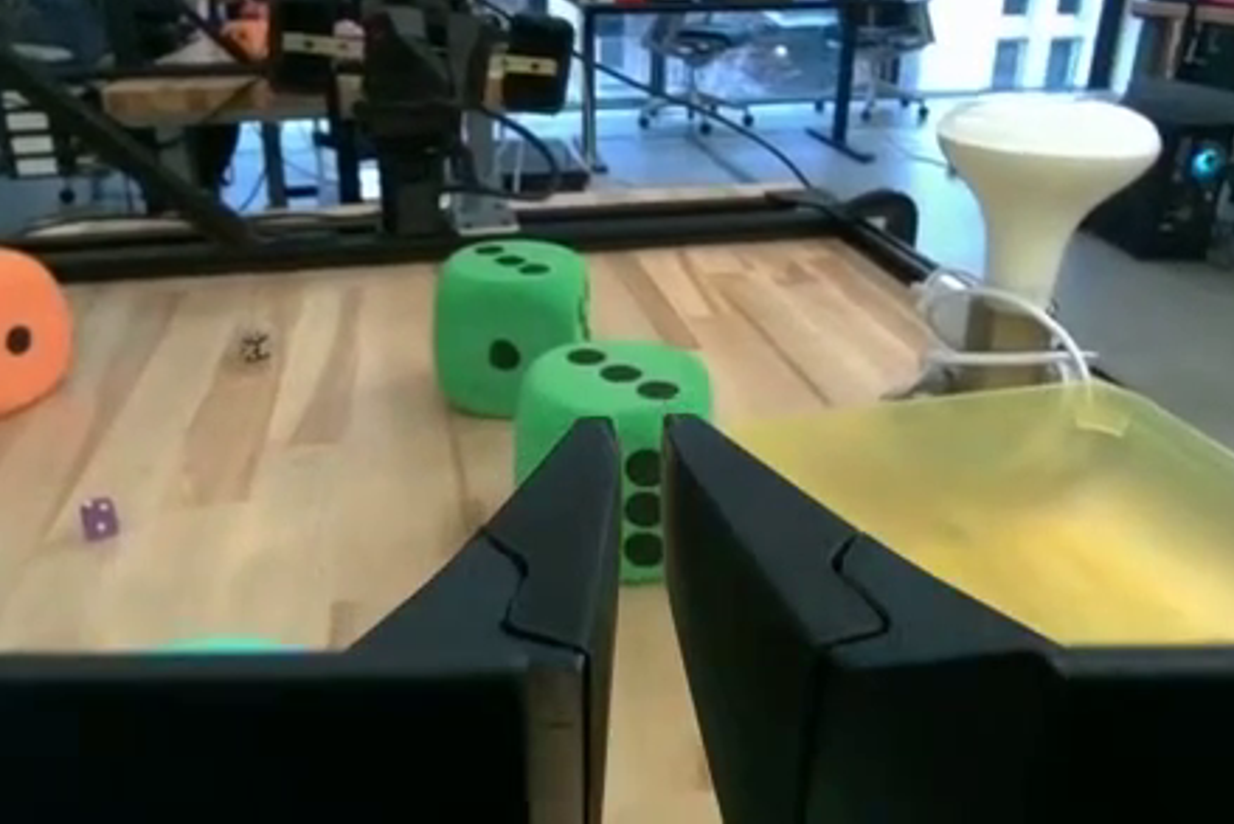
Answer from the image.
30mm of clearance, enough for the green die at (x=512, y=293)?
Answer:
no
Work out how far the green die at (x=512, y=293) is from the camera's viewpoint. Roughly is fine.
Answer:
Roughly 482mm from the viewpoint.
